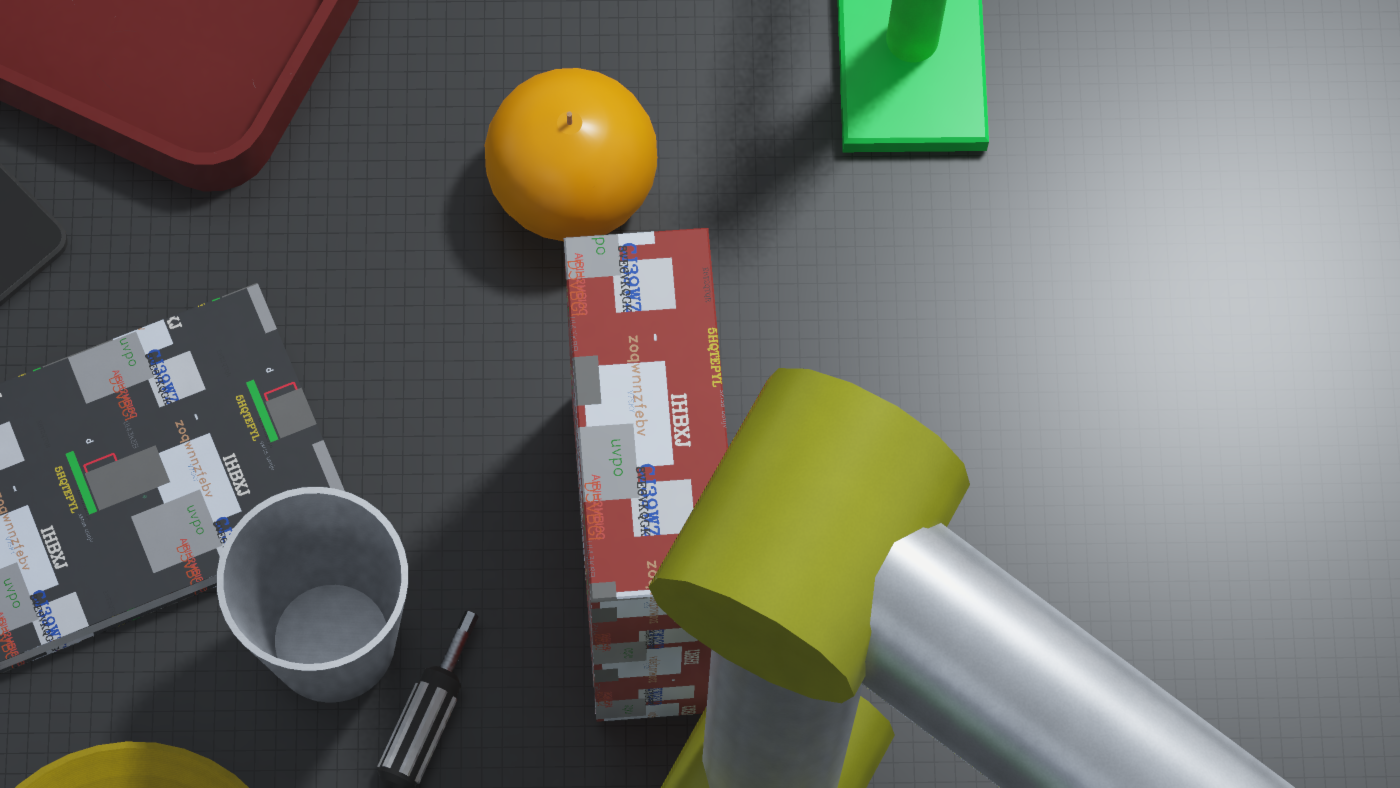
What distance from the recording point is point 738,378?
1.691m

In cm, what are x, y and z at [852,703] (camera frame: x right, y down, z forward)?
(5.6, 11.4, 128.6)

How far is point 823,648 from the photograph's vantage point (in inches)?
43.32

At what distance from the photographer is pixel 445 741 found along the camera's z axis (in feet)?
5.343

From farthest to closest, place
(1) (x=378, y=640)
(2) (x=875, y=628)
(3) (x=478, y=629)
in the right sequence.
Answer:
(3) (x=478, y=629)
(1) (x=378, y=640)
(2) (x=875, y=628)

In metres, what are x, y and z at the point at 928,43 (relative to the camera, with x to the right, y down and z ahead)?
(0.112, -0.173, 1.714)

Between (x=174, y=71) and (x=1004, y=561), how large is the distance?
18.85 inches

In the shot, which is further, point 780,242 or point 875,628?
point 780,242

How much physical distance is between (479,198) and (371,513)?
8.93 inches

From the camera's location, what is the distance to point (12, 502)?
5.396 feet

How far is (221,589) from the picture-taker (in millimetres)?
1540

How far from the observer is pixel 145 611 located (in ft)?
5.399

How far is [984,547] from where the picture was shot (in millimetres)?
1664

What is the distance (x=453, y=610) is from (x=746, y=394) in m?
0.177

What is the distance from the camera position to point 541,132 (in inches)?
64.94

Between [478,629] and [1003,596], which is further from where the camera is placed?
[478,629]

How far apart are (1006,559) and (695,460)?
10.16 inches
